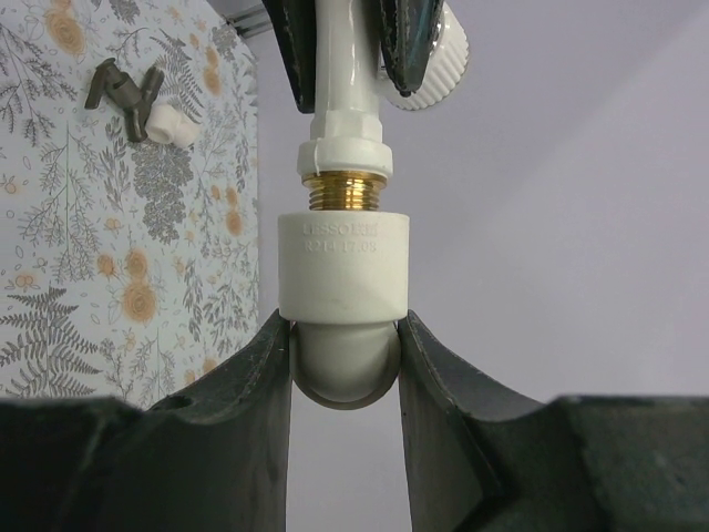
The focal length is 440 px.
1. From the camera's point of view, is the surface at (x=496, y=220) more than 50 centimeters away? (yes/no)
yes
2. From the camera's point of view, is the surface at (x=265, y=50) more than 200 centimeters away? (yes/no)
no
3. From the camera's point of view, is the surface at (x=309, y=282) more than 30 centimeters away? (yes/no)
no
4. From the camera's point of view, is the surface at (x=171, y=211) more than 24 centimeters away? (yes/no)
yes
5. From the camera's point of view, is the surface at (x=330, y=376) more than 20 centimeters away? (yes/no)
no
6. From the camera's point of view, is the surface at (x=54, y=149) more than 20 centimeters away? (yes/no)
yes
